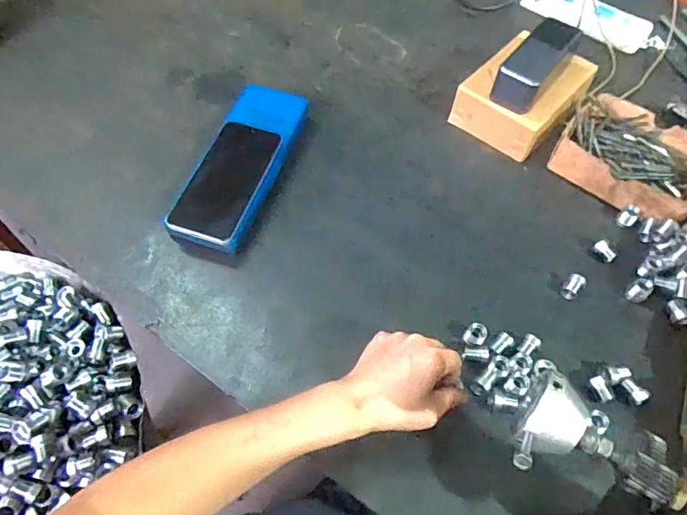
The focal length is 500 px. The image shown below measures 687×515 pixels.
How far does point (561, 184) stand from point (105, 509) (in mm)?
598

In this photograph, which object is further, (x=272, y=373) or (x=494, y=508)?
(x=272, y=373)

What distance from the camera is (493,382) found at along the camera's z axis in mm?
479

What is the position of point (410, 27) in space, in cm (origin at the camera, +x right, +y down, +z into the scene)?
(10.8, -37.2, 80.7)

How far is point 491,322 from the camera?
1.740 ft

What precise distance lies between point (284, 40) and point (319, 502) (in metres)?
0.661

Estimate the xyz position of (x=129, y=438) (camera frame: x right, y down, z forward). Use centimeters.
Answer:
(-21.2, 17.9, 48.2)

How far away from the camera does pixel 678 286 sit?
1.827ft

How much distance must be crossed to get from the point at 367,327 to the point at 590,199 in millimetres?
337

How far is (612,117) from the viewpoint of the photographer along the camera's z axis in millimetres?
660

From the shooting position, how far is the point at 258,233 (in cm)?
55.8

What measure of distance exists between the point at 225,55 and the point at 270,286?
42.0cm

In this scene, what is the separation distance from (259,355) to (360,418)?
5.69 inches

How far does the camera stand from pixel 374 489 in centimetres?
44.5

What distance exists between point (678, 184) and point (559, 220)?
159 millimetres

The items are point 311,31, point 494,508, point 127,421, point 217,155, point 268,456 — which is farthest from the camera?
point 311,31

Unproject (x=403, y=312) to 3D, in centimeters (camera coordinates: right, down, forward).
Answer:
(6.3, 5.8, 52.6)

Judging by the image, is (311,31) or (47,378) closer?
(47,378)

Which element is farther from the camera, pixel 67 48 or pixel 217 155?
pixel 67 48

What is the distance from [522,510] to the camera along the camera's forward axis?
17.06 inches

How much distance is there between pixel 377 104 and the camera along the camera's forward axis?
2.322ft

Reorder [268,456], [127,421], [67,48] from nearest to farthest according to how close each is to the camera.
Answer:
[268,456] < [127,421] < [67,48]

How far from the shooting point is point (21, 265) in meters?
0.566
